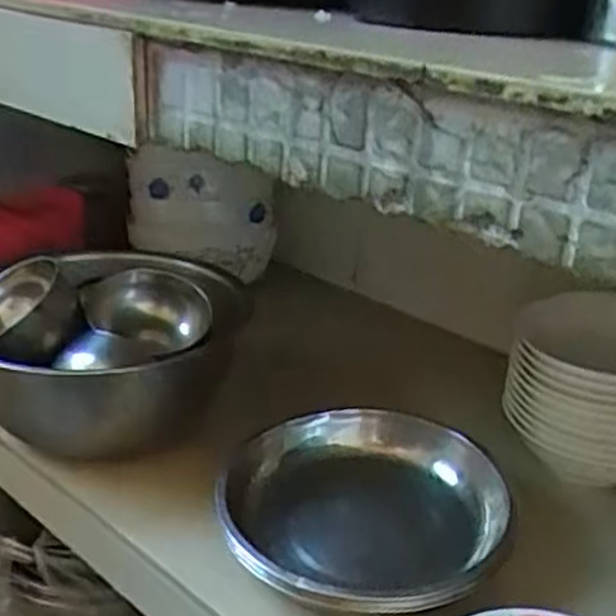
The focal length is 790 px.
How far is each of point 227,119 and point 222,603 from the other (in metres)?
0.34

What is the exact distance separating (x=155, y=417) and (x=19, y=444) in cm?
12.2

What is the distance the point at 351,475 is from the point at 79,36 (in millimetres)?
404

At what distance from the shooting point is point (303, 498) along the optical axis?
67.8 centimetres

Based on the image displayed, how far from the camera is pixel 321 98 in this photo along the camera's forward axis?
0.40 m

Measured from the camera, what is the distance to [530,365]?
26.63 inches

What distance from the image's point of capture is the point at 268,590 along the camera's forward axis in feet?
1.86

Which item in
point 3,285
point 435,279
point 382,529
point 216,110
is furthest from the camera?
point 435,279

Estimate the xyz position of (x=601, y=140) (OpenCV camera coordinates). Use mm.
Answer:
(111, -63, 301)

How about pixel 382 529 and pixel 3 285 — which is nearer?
pixel 382 529

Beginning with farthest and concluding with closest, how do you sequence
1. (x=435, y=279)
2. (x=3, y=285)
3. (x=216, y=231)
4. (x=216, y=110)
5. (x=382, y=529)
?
1. (x=435, y=279)
2. (x=216, y=231)
3. (x=3, y=285)
4. (x=382, y=529)
5. (x=216, y=110)

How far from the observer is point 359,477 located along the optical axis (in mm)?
691

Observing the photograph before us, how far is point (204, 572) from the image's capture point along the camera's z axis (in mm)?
591

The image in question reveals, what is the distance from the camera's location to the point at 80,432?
0.70 m

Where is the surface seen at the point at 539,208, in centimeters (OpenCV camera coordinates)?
(9.4, -4.0, 32.3)

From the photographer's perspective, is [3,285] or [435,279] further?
[435,279]

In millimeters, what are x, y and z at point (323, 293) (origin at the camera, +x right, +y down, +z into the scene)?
(22, -19, 1097)

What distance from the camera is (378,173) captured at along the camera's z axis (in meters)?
0.38

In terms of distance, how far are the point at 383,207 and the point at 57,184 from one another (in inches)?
31.87

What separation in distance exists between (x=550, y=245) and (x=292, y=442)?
1.347ft

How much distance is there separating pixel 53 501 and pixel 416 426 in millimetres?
326

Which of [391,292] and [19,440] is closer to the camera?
[19,440]

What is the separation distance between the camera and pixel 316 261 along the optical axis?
1221 millimetres
